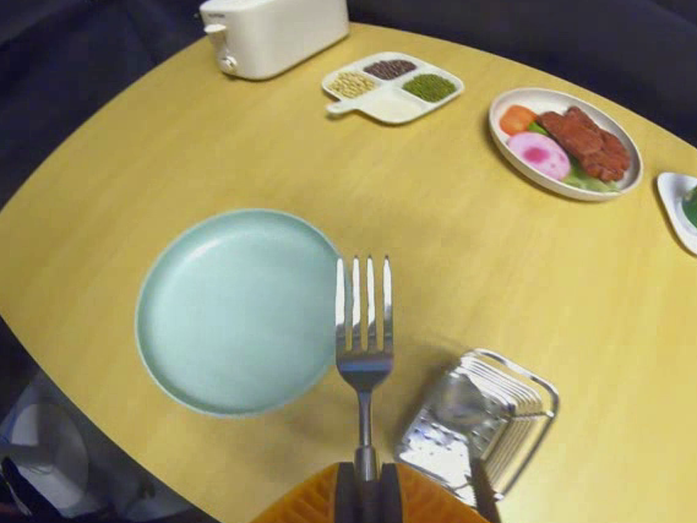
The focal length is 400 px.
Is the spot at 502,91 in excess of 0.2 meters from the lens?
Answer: yes
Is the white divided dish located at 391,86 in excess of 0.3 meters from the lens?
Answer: yes
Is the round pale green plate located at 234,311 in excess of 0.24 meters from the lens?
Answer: yes
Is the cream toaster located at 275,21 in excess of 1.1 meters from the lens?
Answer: no
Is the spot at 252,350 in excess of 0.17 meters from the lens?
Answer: yes
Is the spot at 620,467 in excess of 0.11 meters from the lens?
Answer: yes
